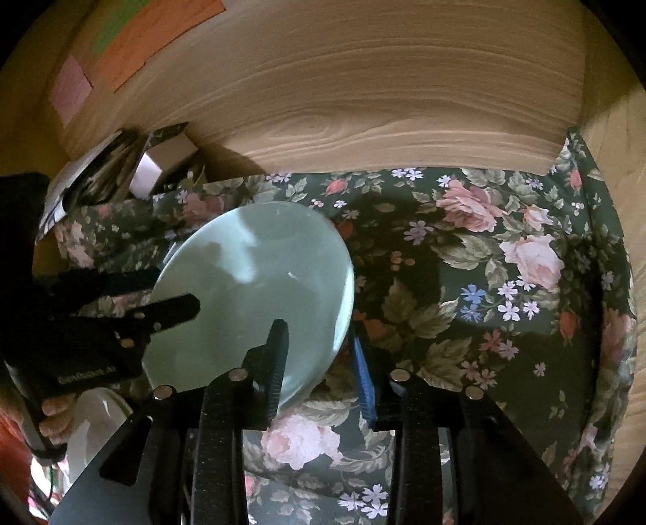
The spot at (329, 393) vs the spot at (338, 97), which is nearer the lens? Answer: the spot at (329, 393)
What's the as-the-crow-flies distance from the spot at (155, 169) to the spot at (284, 205)? Answer: approx. 17.4 centimeters
Is distance camera to the spot at (228, 228) smaller than 9 centimeters? True or false? Answer: false
Can you tell how far the spot at (155, 169) is from the camera? Answer: approx. 21.1 centimeters
Say the depth of the spot at (156, 393). Answer: approx. 6.3 centimeters
What's the range from the camera to the spot at (284, 205)? Answer: approx. 15.5 centimeters
i need the depth for the spot at (331, 93) Answer: approx. 18.6 centimeters
